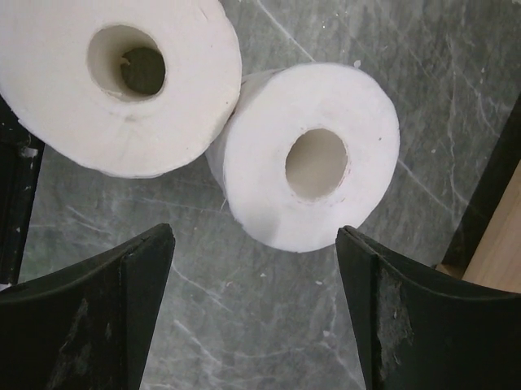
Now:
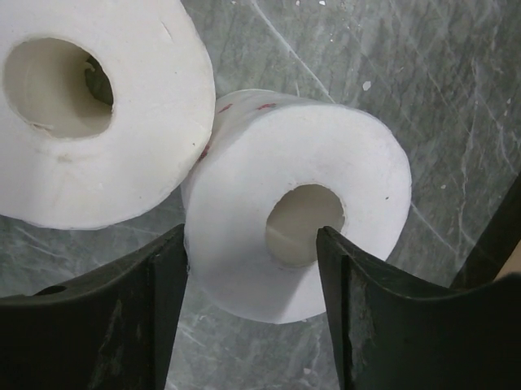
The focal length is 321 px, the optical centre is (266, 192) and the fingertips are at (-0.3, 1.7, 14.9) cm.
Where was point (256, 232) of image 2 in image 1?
[278, 170]
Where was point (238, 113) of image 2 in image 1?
[256, 81]
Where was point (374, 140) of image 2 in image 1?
[366, 90]
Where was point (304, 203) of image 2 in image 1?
[313, 149]
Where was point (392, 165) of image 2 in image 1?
[381, 111]
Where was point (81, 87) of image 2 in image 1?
[121, 78]
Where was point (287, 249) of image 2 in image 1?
[304, 186]
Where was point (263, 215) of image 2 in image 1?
[283, 156]
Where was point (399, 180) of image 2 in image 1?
[388, 124]
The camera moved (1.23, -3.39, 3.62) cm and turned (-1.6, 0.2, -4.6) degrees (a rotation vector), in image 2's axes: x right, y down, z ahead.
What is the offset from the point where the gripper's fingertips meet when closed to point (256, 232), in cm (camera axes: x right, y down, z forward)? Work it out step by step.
In image 1: (278, 170)
Lens distortion: small
Corrected for the turn = (278, 170) rotated by (1.6, -0.2, 4.6) degrees = (279, 162)
Parallax in y = 162 − 232 = -70 px
Pixels from centre = 162 − 192 = -30 px
Depth = (focal length × move down − pixels from centre × move ahead) / parallax = (321 × (-3.39) − (-30) × 3.62) / (-70) = (-1088.19 − (-108.6)) / (-70) = -979.59 / (-70) = 14.0 cm
Right of the camera = (x − centre x) × depth / focal length = (256 − 266) × 14.0 / 321 = -0.4 cm
Down from the camera = (y − centre y) × depth / focal length = (232 − 192) × 14.0 / 321 = 1.7 cm
Offset = (right, down, depth) − fingertips = (-0.4, 1.7, 14.0) − (-0.3, 1.7, 14.9) = (-0.1, 0.0, -0.9) cm
Is that point where the fingertips would close? yes
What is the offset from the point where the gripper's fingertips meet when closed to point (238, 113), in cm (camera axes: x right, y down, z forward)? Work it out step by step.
In image 1: (256, 81)
Lens distortion: small
Corrected for the turn = (256, 81) rotated by (1.6, -0.2, 4.6) degrees = (264, 70)
Parallax in y = 70 − 113 = -43 px
Pixels from centre = 70 − 192 = -122 px
Depth = (focal length × move down − pixels from centre × move ahead) / parallax = (321 × (-3.39) − (-122) × 3.62) / (-43) = (-1088.19 − (-441.64)) / (-43) = -646.55 / (-43) = 15.0 cm
Right of the camera = (x − centre x) × depth / focal length = (238 − 266) × 15.0 / 321 = -1.3 cm
Down from the camera = (y − centre y) × depth / focal length = (113 − 192) × 15.0 / 321 = -3.7 cm
Offset = (right, down, depth) − fingertips = (-1.3, -3.7, 15.0) − (-0.3, 1.7, 14.9) = (-1.0, -5.4, 0.1) cm
Is that point where the fingertips would close? no
